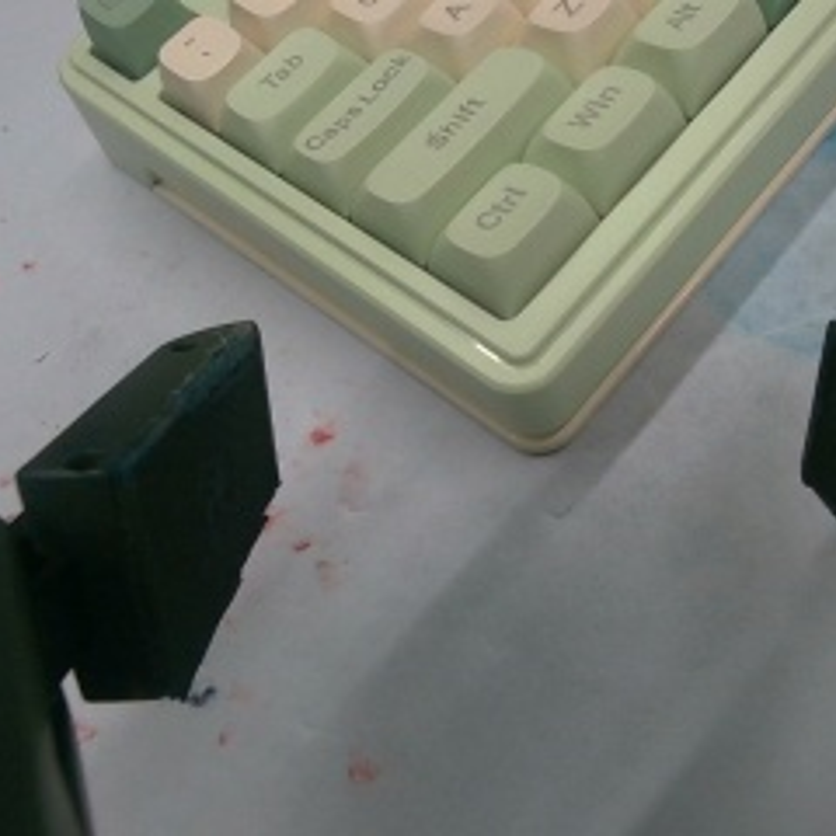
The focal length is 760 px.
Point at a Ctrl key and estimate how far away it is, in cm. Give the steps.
Position in the image: (513, 221)
Edge pixels: (465, 288), (558, 180)
Size in the image = sqrt((558 - 465)^2 + (288 - 180)^2) = 143 px
Actual size: about 2.2 cm
Distance = focal length * actual size / size in the image = 760 * 2.2 / 143 = 11.7 cm
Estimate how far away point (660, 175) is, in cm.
12.0
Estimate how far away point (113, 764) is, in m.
0.122
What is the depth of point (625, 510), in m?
0.120
